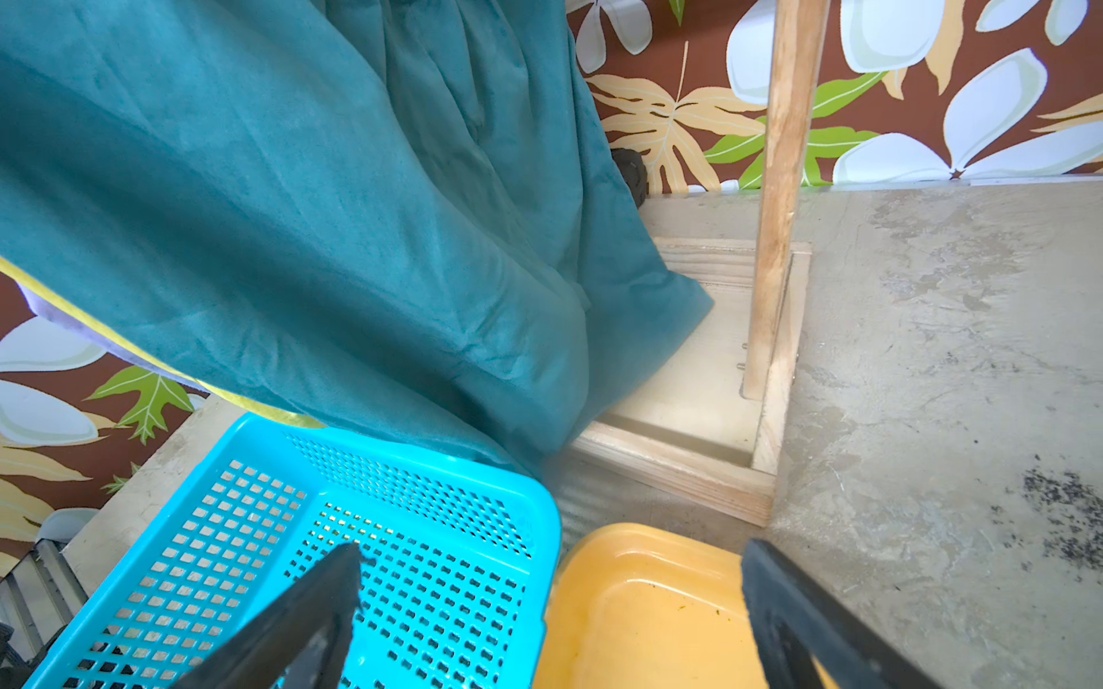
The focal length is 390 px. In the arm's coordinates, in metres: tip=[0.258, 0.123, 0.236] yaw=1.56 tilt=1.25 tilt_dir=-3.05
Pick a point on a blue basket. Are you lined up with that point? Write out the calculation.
Blue basket: pixel (454, 522)
Going straight down, the gripper lands at: (656, 674)
Gap right in the image ≈ -0.146 m
Gap up in the image ≈ 0.093 m
Image right, in the arm's axes = (cos(yaw), sin(yaw)) = (cos(1.56), sin(1.56)) = (0.011, 1.000)
Image up, in the arm's axes = (-sin(yaw), cos(yaw)) = (-1.000, 0.011)
Move = gap right · image right + gap up · image up = -0.146 · (0.011, 1.000) + 0.093 · (-1.000, 0.011) = (-0.095, -0.145) m
Target = tip + move = (0.258, 0.123) + (-0.095, -0.145) = (0.163, -0.022) m
Distance to move = √((-0.095)² + (-0.145)²) = 0.173 m
Lined up (within 0.02 m)? 0.173 ≥ 0.02, so no
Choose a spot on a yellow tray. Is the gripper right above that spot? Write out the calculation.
Yellow tray: pixel (649, 623)
Going straight down, the gripper lands at: (656, 674)
Gap right in the image ≈ 0.000 m
Gap up in the image ≈ 0.026 m
Image right, in the arm's axes = (cos(yaw), sin(yaw)) = (cos(1.56), sin(1.56)) = (0.011, 1.000)
Image up, in the arm's axes = (-sin(yaw), cos(yaw)) = (-1.000, 0.011)
Move = gap right · image right + gap up · image up = 0.000 · (0.011, 1.000) + 0.026 · (-1.000, 0.011) = (-0.026, 0.000) m
Target = tip + move = (0.258, 0.123) + (-0.026, 0.000) = (0.232, 0.123) m
Distance to move = √((-0.026)² + 0.000²) = 0.026 m
Lined up (within 0.02 m)? 0.026 ≥ 0.02, so no
